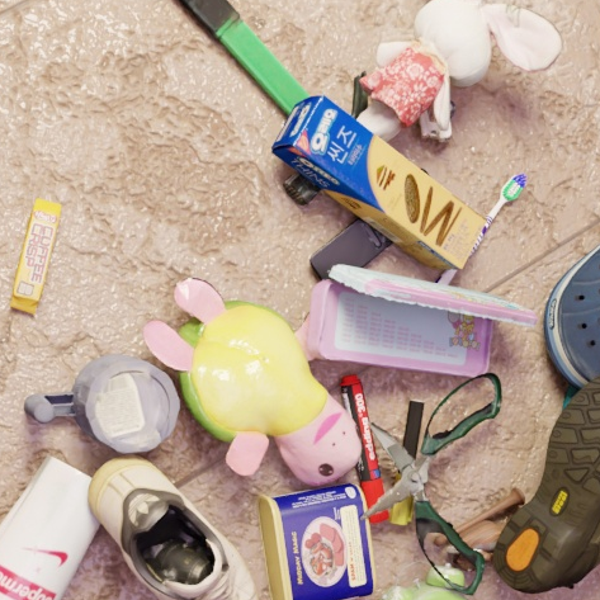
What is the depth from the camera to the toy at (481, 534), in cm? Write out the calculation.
Opposite edges: (432, 547), (525, 496)
True size across the view ≈ 10.7 cm
Size in pixels = √((525 − 432)² + (547 − 496)²) = 106 px
Focal length ≈ 1160 px
Distance = focal length × true size / size in pixels = 1160 × 10.7 / 106 = 117.1 cm
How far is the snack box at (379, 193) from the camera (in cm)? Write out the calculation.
Opposite edges: (289, 118), (470, 254)
True size across the view ≈ 20.9 cm
Size in pixels = √((470 − 289)² + (254 − 118)²) = 226 px
Distance = focal length × true size / size in pixels = 1160 × 20.9 / 226 = 107.3 cm
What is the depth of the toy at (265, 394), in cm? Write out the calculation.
Opposite edges: (185, 279), (325, 484)
True size across the view ≈ 22.7 cm
Size in pixels = √((325 − 185)² + (484 − 279)²) = 248 px
Distance = focal length × true size / size in pixels = 1160 × 22.7 / 248 = 106.2 cm
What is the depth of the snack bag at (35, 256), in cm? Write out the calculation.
Opposite edges: (48, 200), (21, 311)
True size across the view ≈ 10.0 cm
Size in pixels = √((48 − 21)² + (311 − 200)²) = 114 px
Distance = focal length × true size / size in pixels = 1160 × 10.0 / 114 = 101.8 cm
